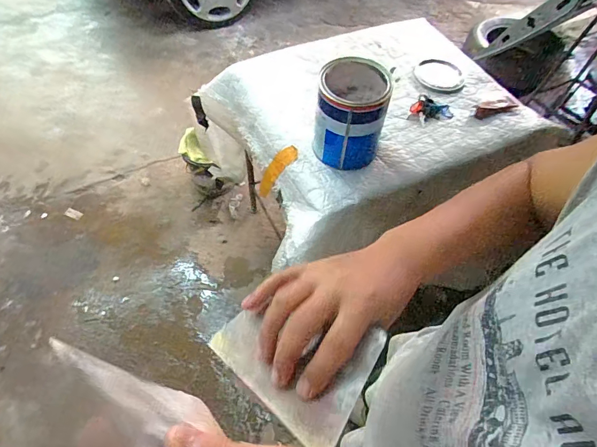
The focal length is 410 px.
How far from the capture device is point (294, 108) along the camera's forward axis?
1.154 m

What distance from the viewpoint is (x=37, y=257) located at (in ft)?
5.559

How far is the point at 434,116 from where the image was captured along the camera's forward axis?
44.64 inches

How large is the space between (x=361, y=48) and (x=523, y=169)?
1028 millimetres

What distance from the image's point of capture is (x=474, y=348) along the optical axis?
0.356m

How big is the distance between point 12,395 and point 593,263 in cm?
170.6

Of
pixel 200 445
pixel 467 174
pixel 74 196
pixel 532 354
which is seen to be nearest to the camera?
pixel 200 445

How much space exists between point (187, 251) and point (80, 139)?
875 mm

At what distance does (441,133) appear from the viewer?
1.104 meters

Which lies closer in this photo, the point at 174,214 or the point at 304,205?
the point at 304,205

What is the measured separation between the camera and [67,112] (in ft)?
6.918

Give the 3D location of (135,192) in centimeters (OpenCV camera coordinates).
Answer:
(-76.4, -14.6, 190.1)

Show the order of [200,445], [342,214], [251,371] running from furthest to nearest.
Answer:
[342,214], [251,371], [200,445]

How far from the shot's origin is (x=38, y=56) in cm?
235.7

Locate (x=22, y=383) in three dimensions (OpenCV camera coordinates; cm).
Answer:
(-95.3, 55.3, 140.3)

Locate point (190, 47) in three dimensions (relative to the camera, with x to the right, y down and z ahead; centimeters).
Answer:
(-67.6, -110.1, 254.9)

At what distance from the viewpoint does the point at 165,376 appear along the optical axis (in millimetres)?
1383

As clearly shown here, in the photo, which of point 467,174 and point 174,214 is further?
point 174,214

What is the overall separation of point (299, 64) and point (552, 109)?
1.567 m

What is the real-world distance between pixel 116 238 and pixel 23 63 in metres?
1.350

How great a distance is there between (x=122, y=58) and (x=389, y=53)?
1.857 m

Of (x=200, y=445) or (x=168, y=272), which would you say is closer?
(x=200, y=445)

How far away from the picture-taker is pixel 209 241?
175.6 centimetres
